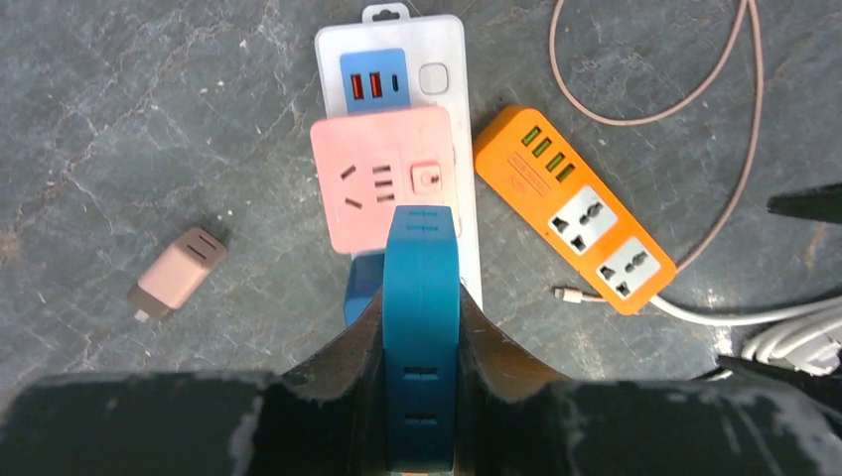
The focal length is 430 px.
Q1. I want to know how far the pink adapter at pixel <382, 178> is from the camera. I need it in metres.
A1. 0.185 metres

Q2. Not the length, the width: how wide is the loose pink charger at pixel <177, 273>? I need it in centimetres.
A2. 2.6 centimetres

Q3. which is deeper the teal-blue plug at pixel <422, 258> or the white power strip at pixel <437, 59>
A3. The white power strip

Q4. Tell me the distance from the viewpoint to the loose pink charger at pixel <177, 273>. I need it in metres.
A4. 0.238 metres

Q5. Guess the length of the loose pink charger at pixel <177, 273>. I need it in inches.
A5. 2.2 inches

